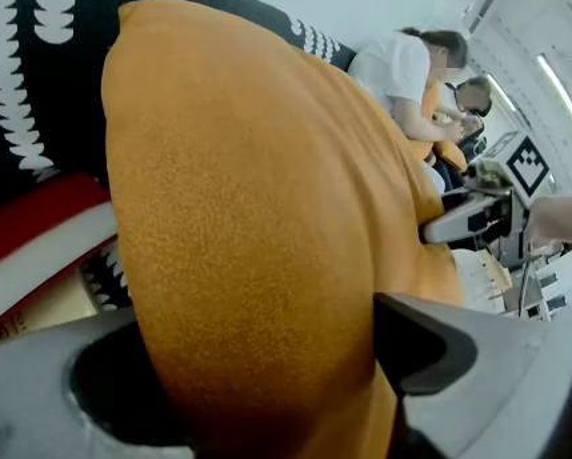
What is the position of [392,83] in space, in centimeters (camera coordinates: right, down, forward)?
(38.5, -50.7, 55.1)

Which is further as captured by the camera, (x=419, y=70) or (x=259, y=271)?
(x=419, y=70)

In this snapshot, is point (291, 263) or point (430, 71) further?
point (430, 71)

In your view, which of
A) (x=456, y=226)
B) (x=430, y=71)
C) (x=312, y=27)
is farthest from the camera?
(x=430, y=71)

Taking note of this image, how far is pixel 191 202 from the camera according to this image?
0.196 feet

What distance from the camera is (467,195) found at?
0.213 m

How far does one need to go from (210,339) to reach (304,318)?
0.033 metres

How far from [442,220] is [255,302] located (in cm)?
19.6

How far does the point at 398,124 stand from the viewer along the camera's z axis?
0.630m

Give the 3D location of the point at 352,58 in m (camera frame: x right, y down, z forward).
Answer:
(0.282, -0.699, 0.630)

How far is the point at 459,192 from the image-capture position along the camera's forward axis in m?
0.222

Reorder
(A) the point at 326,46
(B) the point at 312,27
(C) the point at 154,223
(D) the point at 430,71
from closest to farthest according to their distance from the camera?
1. (C) the point at 154,223
2. (B) the point at 312,27
3. (A) the point at 326,46
4. (D) the point at 430,71

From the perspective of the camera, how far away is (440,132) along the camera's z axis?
66.8 cm

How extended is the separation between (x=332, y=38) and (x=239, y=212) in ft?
2.622

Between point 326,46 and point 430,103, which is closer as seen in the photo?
point 326,46

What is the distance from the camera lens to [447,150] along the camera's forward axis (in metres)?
0.961

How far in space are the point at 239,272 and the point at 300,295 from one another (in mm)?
23

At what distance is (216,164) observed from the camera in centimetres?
6.3

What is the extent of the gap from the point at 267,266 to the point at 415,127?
821mm

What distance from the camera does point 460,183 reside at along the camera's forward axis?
1.016m

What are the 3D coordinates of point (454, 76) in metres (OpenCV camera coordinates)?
(0.758, -0.648, 0.579)

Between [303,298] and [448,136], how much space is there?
102.2 cm

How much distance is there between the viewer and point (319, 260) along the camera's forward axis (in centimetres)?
7.6
